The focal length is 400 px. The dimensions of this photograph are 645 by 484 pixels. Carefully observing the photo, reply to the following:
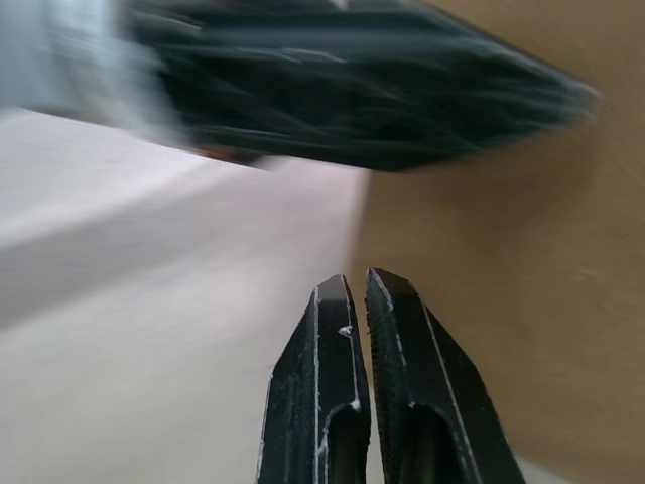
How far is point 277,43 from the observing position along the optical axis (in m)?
0.071

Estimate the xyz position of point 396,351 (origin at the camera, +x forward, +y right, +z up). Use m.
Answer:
(0.066, 0.013, -0.018)

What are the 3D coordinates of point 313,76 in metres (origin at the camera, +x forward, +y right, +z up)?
(0.072, -0.001, 0.030)

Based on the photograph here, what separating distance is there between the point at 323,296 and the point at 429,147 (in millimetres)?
37

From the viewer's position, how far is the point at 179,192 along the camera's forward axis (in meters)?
0.240

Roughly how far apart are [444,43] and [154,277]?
0.552 ft

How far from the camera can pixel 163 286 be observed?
18.9 centimetres

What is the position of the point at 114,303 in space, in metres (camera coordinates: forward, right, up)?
(0.184, -0.095, -0.029)

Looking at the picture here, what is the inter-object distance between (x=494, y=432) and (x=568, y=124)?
6.0 cm

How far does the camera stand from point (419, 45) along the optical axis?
71 millimetres

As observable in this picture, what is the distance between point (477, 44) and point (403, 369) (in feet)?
0.195

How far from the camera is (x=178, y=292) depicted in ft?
0.606

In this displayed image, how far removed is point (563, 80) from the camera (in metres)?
0.075

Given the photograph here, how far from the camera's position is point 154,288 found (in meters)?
0.188

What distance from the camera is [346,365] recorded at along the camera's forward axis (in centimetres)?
6.3

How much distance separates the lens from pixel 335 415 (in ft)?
0.187

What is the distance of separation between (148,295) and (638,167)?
183 mm

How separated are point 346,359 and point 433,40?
58mm
